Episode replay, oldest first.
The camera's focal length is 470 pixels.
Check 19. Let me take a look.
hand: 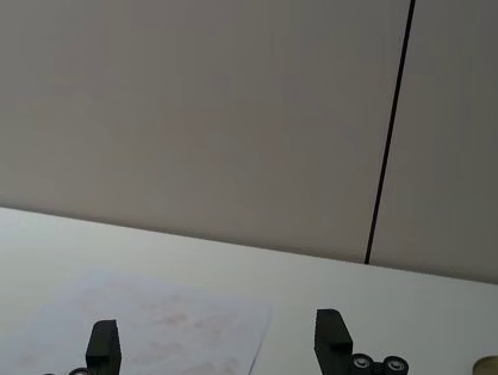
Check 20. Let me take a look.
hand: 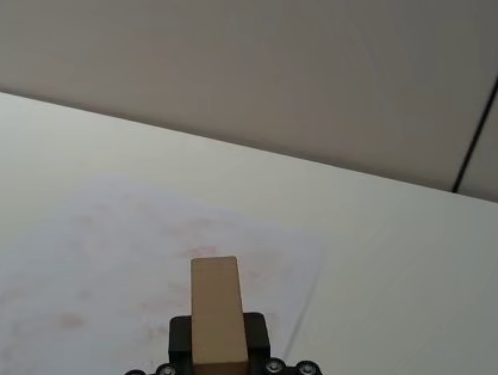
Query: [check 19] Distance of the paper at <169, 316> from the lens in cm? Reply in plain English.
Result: Looking through the camera, the paper at <169, 316> is about 42.7cm away.
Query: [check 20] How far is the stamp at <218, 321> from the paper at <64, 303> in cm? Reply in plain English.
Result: From the stamp at <218, 321> to the paper at <64, 303> it is 16.4cm.
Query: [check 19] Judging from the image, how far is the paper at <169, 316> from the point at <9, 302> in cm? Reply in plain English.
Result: The real-world distance between the paper at <169, 316> and the point at <9, 302> is approximately 15.4cm.
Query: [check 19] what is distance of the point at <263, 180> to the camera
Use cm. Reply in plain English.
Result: The photo places the point at <263, 180> at a depth of 53.2cm.
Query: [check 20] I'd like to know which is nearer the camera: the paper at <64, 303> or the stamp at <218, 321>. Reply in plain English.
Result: Weighing the paper at <64, 303> against the stamp at <218, 321> for camera distance, the nearer is the stamp.
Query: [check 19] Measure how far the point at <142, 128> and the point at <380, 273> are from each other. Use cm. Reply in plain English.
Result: From the point at <142, 128> to the point at <380, 273> it is 31.1cm.
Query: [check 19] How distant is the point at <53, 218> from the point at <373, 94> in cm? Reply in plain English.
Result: The distance of the point at <373, 94> from the point at <53, 218> is about 40.8cm.
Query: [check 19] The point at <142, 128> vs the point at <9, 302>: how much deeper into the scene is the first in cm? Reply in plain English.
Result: The offset in depth of the point at <142, 128> relative to the point at <9, 302> is 11.1cm.
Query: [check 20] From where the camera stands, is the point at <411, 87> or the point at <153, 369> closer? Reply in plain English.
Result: Of the point at <411, 87> and the point at <153, 369>, the shallower in depth is the point at <153, 369>.
